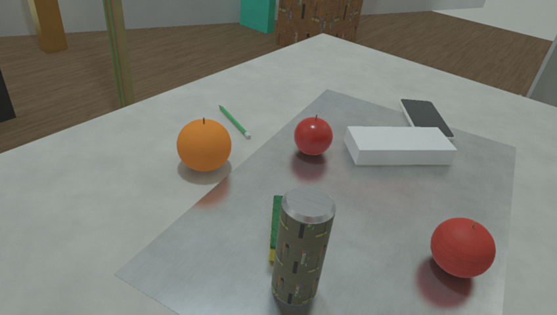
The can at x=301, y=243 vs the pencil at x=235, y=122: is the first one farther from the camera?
no
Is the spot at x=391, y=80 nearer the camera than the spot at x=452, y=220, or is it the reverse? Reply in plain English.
The spot at x=452, y=220.
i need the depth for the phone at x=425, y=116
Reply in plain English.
Looks like 32.6 inches.
